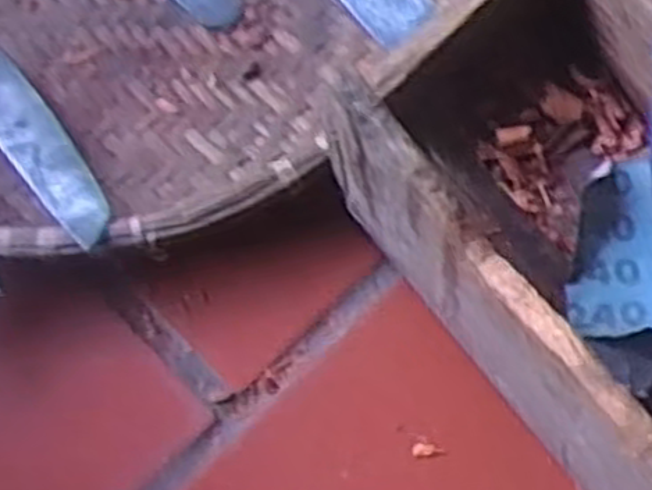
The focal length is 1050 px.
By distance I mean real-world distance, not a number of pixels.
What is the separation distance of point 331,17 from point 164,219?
106mm

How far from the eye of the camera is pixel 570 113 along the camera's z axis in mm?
349

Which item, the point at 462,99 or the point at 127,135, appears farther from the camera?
the point at 127,135

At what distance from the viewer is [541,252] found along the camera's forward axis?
33.0 centimetres

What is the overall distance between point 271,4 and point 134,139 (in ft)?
0.251

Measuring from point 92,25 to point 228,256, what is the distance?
0.105m

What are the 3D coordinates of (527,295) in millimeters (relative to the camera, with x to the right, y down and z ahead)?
(52, 13, 269)

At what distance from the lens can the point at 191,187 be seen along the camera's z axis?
1.280 feet

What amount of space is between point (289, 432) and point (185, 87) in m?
0.140

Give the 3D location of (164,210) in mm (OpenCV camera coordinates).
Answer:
(-57, -12, 380)

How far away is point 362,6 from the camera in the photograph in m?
0.407

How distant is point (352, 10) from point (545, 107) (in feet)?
0.319

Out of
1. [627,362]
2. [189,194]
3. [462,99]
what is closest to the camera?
[627,362]

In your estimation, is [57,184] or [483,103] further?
[57,184]

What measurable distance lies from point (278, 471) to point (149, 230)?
3.77 inches

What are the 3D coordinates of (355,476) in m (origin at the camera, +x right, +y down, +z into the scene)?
(0.010, 0.081, 0.370)

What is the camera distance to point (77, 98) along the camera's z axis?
0.414 m

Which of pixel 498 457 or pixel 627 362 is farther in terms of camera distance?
pixel 498 457

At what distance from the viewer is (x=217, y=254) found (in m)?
0.414

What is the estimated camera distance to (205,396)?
37.7 cm

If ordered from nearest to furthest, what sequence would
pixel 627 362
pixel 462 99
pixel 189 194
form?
1. pixel 627 362
2. pixel 462 99
3. pixel 189 194

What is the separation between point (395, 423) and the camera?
1.219ft

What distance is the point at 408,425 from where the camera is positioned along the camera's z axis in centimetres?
37.1
